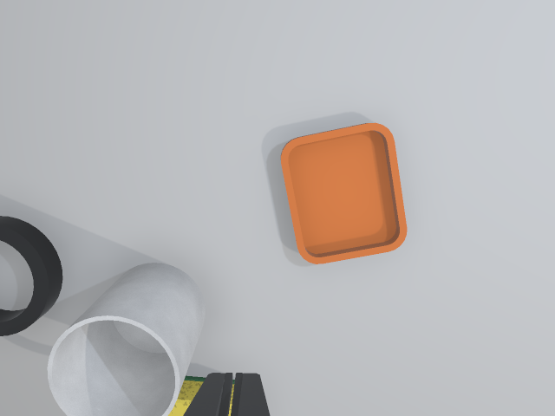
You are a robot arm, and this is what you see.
**In three-dimensional space, how far apart are the mug at (126, 353) and the tray at (344, 193) (millimeters)? Use a full sentence.**
The mug at (126, 353) and the tray at (344, 193) are 234 millimeters apart.

**The tray at (344, 193) closer than 580 millimeters to the lens? Answer yes or no.**
yes

**how far away is the mug at (126, 353) from the camera in this shot
In millimeters, please. Use a full sentence.**
The distance between the lens and the mug at (126, 353) is 364 millimeters.

**Estimate how far from the lens pixel (249, 6) is. In millimeters, please. Use a full sentence.**
Pixel (249, 6) appears at a camera distance of 329 millimeters.

**Give an estimate of the distance between pixel (507, 136) and pixel (512, 349). In millimeters, please. Use a full sentence.**
Pixel (507, 136) and pixel (512, 349) sit about 188 millimeters from each other.

**700 millimeters: is pixel (507, 136) farther than that from the camera? Answer yes or no.**
no

